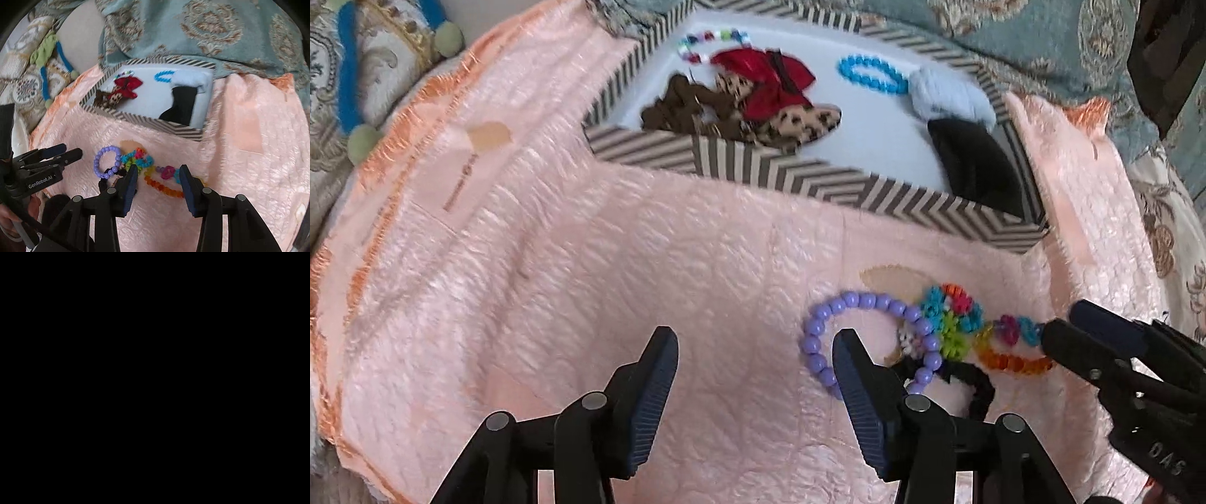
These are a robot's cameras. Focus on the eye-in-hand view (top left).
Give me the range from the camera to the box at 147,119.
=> Looks like 19.4 cm.
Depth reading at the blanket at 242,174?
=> Around 13.7 cm.
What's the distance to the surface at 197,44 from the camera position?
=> Depth: 27.4 cm.
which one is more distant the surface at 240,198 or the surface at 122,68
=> The surface at 122,68 sits farther back.
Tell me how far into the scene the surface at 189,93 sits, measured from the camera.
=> 20.4 cm or so.
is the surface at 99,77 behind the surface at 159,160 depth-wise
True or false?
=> True
